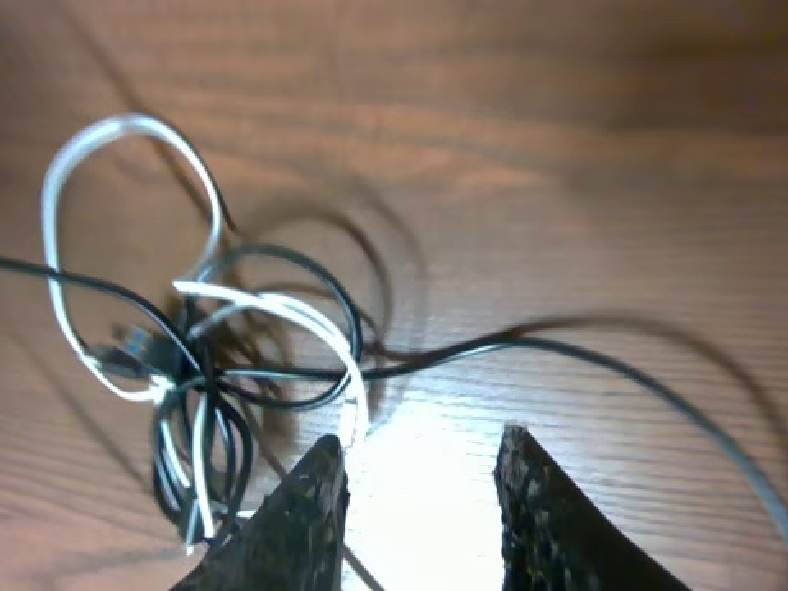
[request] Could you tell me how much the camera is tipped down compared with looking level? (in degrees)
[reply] 74
